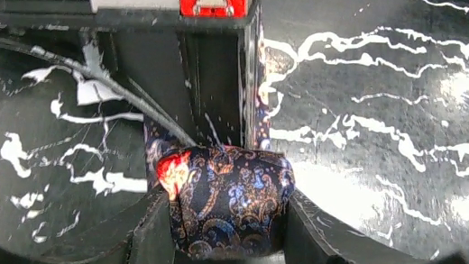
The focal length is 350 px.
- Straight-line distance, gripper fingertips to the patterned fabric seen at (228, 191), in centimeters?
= 2.1
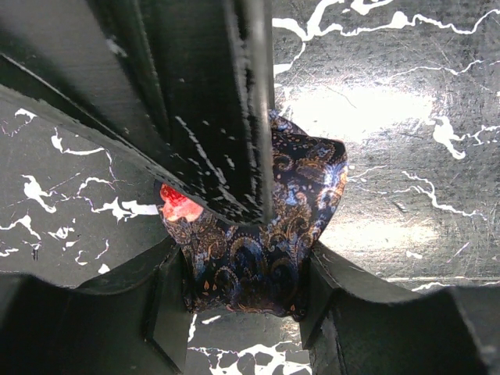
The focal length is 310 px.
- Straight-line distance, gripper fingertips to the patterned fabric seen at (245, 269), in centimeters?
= 4.8
